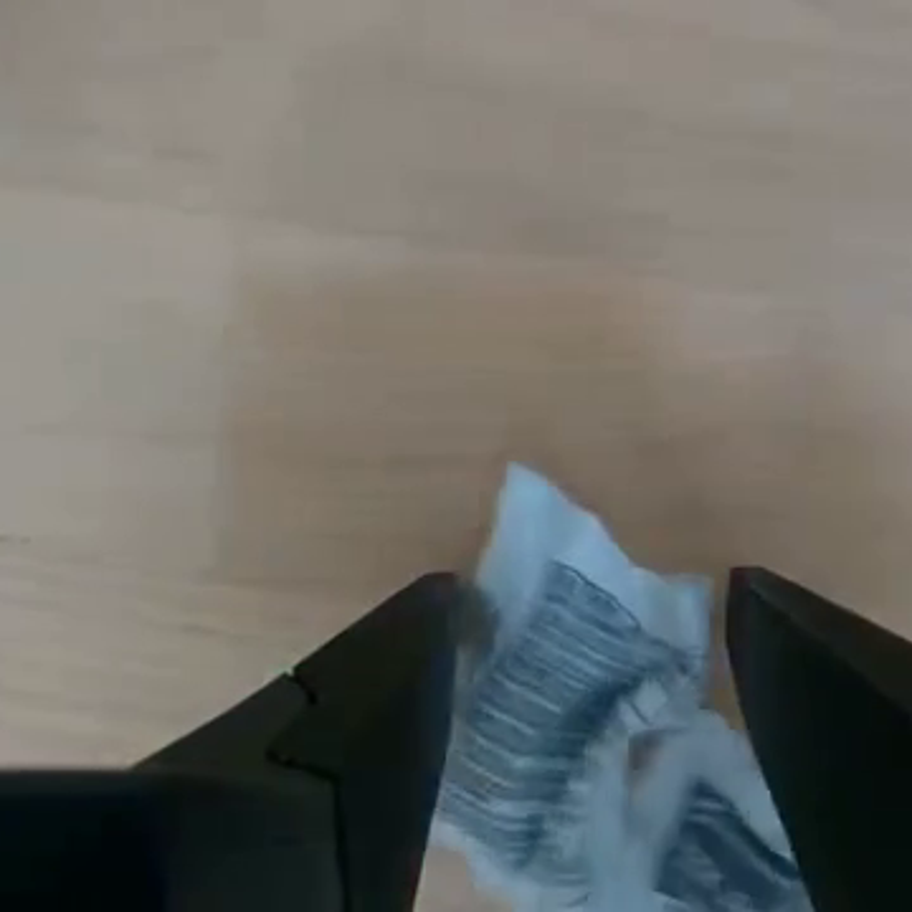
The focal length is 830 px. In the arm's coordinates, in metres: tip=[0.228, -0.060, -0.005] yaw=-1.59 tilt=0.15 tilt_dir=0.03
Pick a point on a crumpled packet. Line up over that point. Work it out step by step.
Crumpled packet: at (568, 665)
Spot straight below the gripper: (591, 599)
Gap right in the picture: about -0.003 m
Gap up in the picture: about -0.007 m
Picture right, in the arm's axes = (cos(yaw), sin(yaw)) = (cos(-1.59), sin(-1.59)) = (-0.019, -1.000)
Picture up, in the arm's axes = (-sin(yaw), cos(yaw)) = (1.000, -0.019)
Move = gap right * picture right + gap up * picture up = -0.003 * (-0.019, -1.000) + (-0.007) * (1.000, -0.019) = (-0.007, 0.003) m
New position = tip + move = (0.228, -0.060) + (-0.007, 0.003) = (0.221, -0.057) m
Distance to move = sqrt((-0.007)^2 + 0.003^2) = 0.008 m
Lined up before the move (within 0.02 m)? 0.008 < 0.02, so yes
